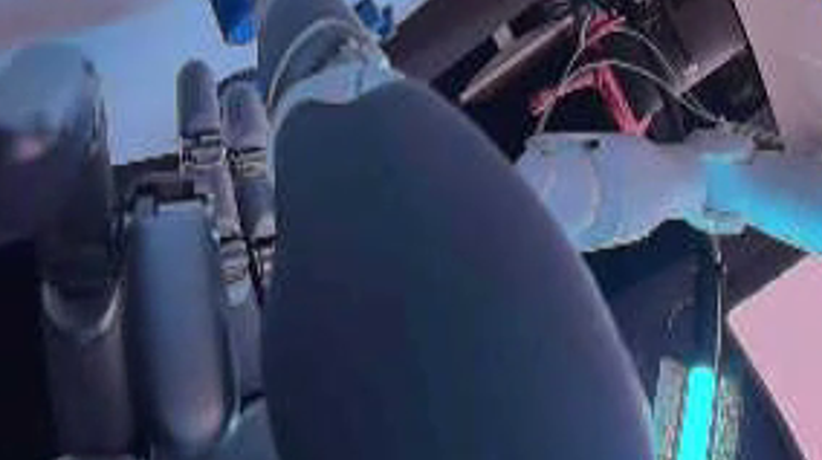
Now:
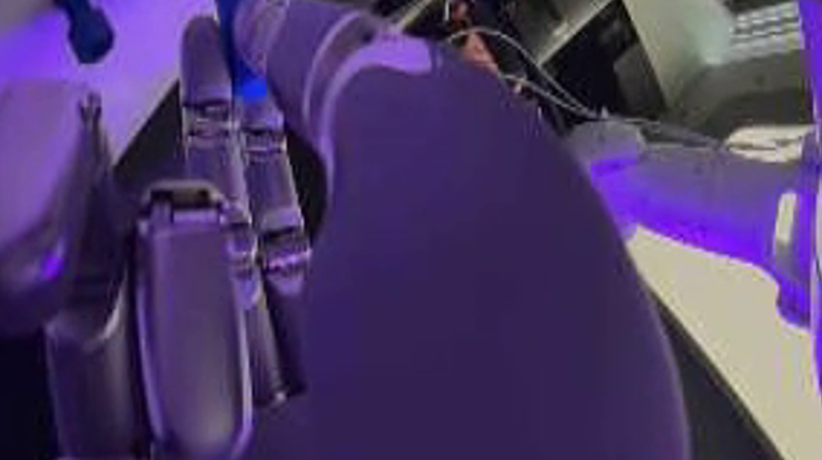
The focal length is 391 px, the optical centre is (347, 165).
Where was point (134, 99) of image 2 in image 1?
[406, 3]
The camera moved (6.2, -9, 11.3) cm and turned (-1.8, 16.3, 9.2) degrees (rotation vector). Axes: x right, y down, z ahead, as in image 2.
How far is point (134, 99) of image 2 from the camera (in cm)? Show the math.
Match in image 1: (406, 3)
Lens distortion: too large to triangulate
Estimated depth ~ 20.4 cm
